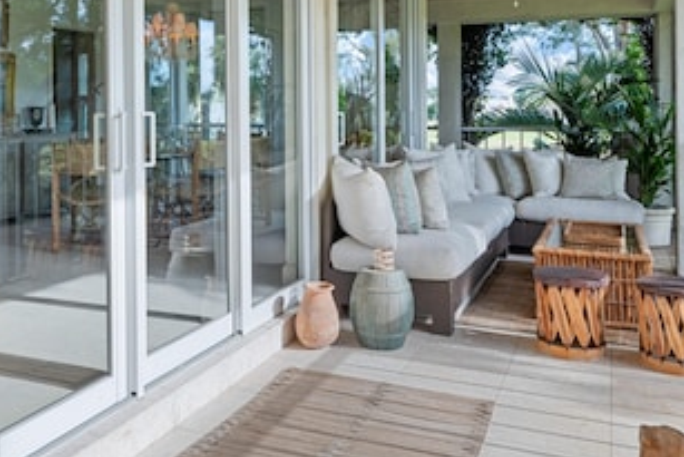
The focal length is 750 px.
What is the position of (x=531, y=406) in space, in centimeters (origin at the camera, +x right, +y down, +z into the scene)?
(78, 73, 341)

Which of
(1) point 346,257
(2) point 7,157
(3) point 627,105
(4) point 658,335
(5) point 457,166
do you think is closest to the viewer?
(2) point 7,157

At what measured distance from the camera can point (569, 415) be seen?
3315 millimetres

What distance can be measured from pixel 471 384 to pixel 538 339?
0.72 m

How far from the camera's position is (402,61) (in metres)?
6.68

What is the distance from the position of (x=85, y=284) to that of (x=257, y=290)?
138 cm

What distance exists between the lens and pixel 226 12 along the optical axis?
11.6 feet

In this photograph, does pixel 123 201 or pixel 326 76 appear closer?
pixel 123 201

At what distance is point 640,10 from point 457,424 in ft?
21.0

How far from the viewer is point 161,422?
2.92 metres

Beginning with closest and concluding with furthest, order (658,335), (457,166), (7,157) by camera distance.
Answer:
(7,157), (658,335), (457,166)

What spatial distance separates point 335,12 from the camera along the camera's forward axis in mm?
4806

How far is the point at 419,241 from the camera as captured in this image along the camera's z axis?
4493mm

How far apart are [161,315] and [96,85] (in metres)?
1.03

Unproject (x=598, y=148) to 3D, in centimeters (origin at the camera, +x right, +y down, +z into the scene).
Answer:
(266, -87, 818)

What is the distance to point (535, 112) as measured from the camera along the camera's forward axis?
8601 millimetres

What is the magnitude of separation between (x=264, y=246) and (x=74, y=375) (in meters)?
1.59

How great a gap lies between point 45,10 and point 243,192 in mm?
1427

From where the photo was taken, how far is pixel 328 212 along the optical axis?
478 centimetres

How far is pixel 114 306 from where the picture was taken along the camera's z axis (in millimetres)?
2763

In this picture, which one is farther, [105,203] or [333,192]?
[333,192]

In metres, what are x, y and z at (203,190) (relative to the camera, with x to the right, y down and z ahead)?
(-0.65, -0.18, 3.49)

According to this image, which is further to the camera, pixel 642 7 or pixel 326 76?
pixel 642 7
